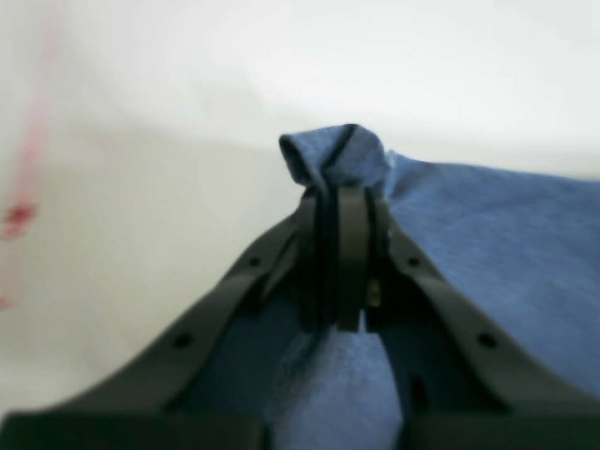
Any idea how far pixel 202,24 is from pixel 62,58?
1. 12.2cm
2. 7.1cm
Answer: 2
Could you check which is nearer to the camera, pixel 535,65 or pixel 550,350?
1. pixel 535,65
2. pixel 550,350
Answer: 2
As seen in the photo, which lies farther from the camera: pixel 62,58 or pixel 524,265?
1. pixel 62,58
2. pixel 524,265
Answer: 1
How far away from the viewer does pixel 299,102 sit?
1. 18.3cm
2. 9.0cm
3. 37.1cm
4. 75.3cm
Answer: 1
